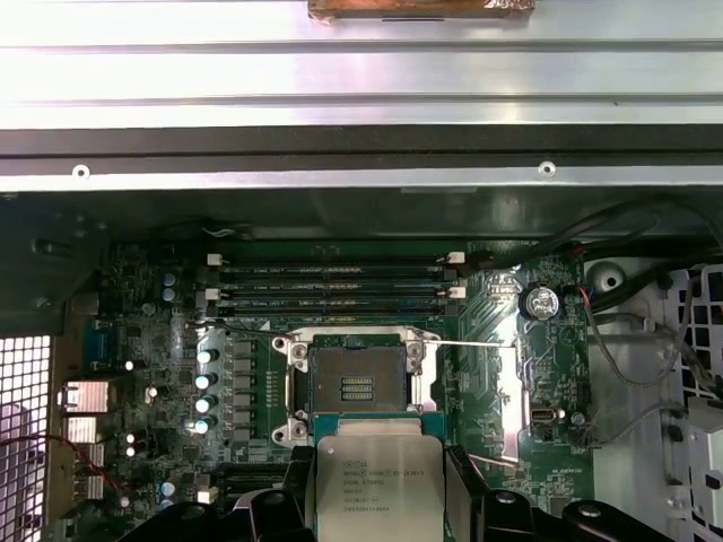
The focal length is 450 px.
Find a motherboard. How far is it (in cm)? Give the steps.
Location: (221, 344)
Edges: (67, 391), (587, 367)
Span in pixels = √((587 − 67)² + (391 − 367)²) = 521 px
Actual span ≈ 30.4 cm
Distance = focal length × actual span ÷ span in pixels = 450 × 30.4 ÷ 521 = 26.3 cm
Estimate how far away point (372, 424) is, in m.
0.15
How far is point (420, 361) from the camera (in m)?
0.27
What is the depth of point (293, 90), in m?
0.31
